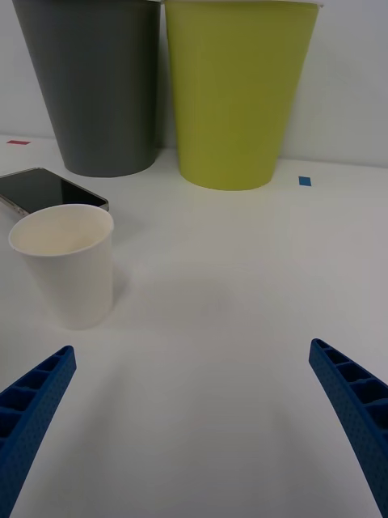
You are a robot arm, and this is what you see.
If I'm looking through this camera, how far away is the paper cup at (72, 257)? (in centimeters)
20.7 centimeters.
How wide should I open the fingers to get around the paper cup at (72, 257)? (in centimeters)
6.2 centimeters.
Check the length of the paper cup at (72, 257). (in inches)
3.7 inches.
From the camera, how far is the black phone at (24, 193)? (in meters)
0.372 meters.
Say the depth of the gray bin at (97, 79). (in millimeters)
413 millimeters.
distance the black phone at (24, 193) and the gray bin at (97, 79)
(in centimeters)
17.9 centimeters.
